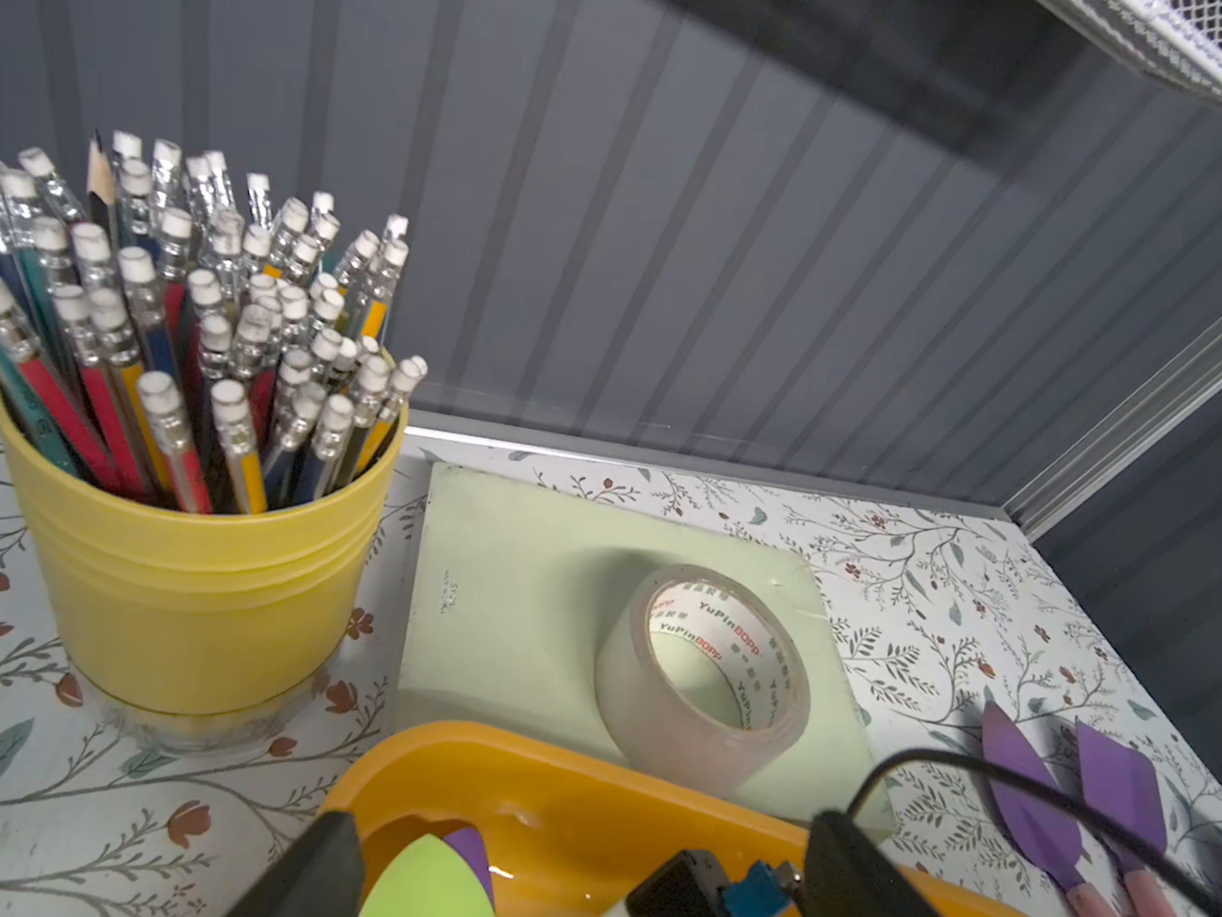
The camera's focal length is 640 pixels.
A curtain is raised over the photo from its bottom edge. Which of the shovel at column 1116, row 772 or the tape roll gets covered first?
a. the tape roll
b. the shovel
b. the shovel
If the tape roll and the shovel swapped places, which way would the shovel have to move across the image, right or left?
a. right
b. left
b. left
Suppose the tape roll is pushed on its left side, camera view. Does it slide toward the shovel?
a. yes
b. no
a. yes
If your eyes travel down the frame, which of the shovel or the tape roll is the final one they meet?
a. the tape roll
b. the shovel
b. the shovel
